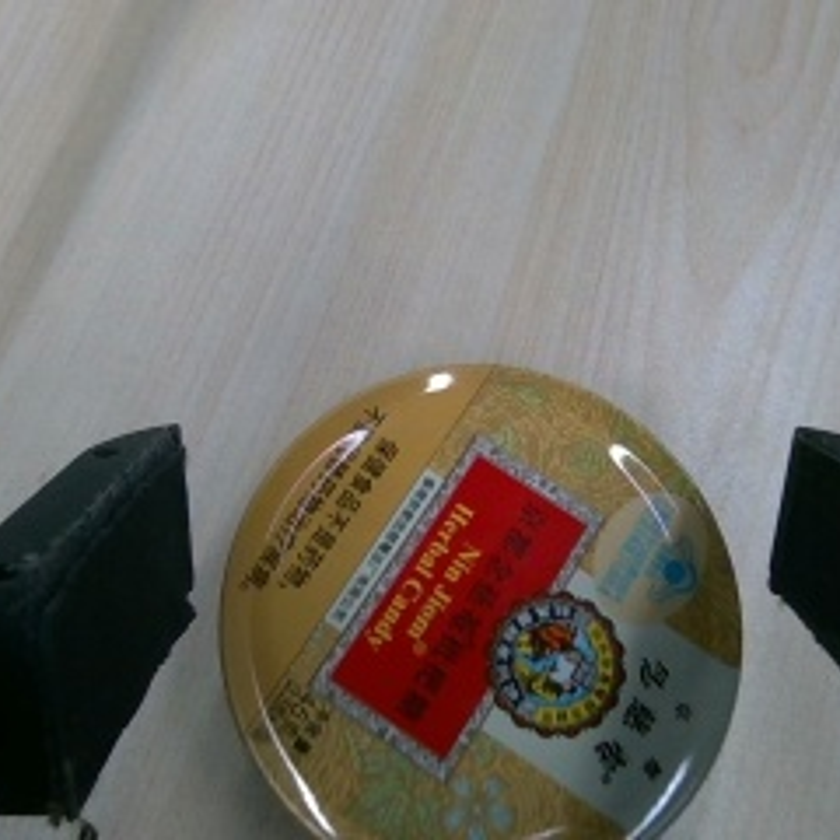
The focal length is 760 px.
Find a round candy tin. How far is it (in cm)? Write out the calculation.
Position in the image: (481, 610)
Endpoints: (221, 605), (736, 597)
Span in pixels = √((736 - 221)² + (605 - 597)²) = 515 px
Physical span ≈ 6.9 cm
Distance = focal length × physical span / span in pixels = 760 × 6.9 / 515 = 10.2 cm
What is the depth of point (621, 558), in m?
0.103
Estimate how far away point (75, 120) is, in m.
0.145
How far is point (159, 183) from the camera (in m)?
0.142
